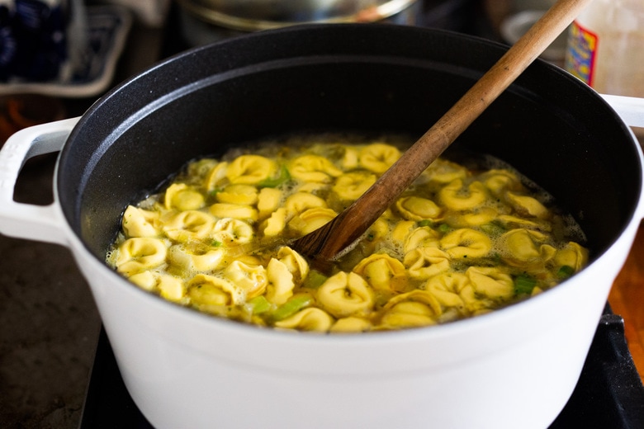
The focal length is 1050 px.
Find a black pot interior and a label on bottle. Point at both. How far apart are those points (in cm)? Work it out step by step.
Black pot interior: pixel (346, 102), depth ~ 57.4 cm
Label on bottle: pixel (581, 53), depth ~ 58.5 cm
Difference in the image plane ~ 13.4 cm
Depth difference = 58.5 - 57.4 = 1.1 cm
Distance = sqrt(difference in the image plane**2 + depth difference**2) = sqrt(13.4**2 + 1.1**2) = 13.4 cm
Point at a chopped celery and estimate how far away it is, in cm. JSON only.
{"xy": [291, 307], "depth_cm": 46.7}
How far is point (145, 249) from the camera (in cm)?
51.0
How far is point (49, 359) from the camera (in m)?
0.540
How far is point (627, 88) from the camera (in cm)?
58.4
